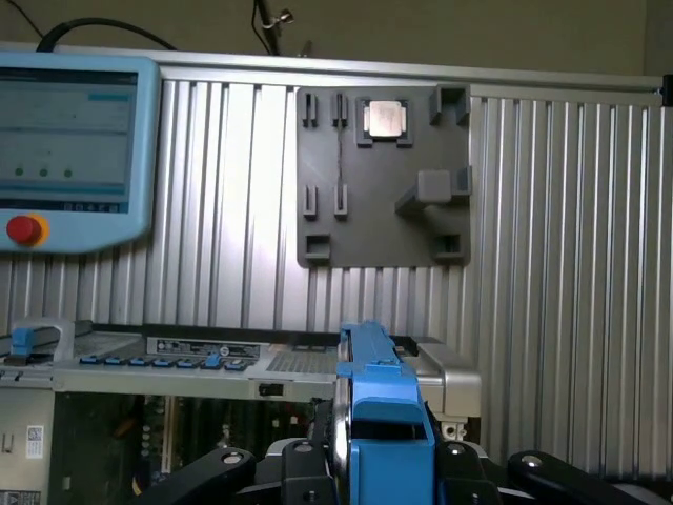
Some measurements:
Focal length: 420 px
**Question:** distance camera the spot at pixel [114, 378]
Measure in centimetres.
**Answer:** 32.4 cm

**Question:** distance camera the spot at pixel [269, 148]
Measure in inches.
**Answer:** 19.7 in

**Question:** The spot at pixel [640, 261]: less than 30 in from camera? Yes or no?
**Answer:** Yes

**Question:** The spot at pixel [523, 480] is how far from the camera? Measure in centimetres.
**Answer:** 9.3 cm

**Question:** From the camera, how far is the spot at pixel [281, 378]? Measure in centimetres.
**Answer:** 33.0 cm

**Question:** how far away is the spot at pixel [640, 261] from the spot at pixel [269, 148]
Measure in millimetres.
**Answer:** 476 mm

